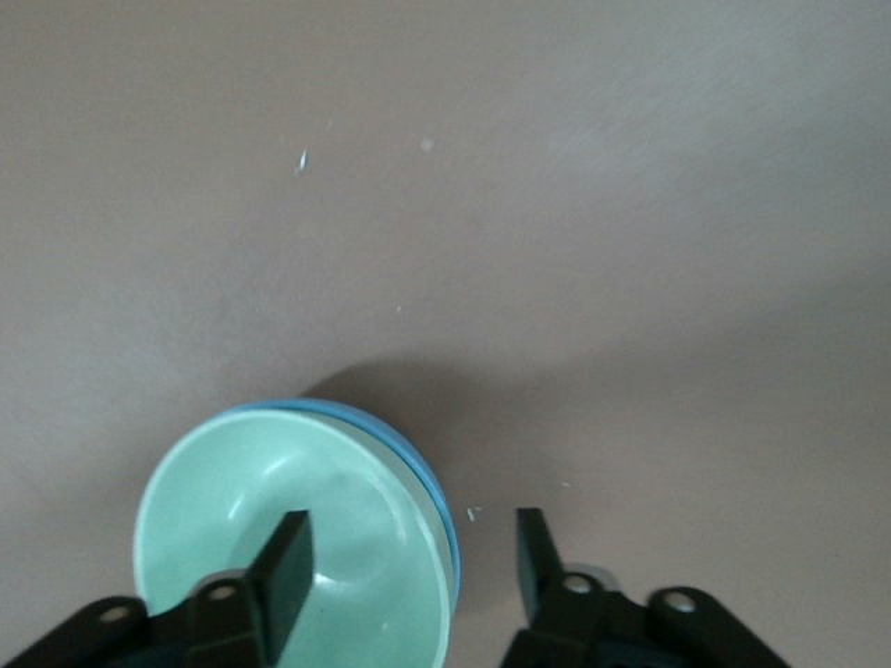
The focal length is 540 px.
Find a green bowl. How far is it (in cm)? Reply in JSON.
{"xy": [248, 466], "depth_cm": 22.6}
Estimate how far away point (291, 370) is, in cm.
25.7
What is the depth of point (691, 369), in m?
0.237
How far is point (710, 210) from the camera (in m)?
0.228
